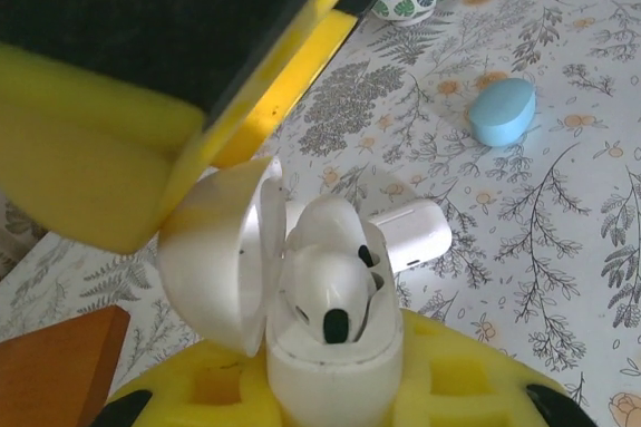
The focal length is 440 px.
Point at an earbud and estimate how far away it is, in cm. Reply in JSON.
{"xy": [330, 289], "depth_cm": 5.9}
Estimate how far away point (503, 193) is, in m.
0.294
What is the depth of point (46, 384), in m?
0.304
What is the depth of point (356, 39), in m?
0.546
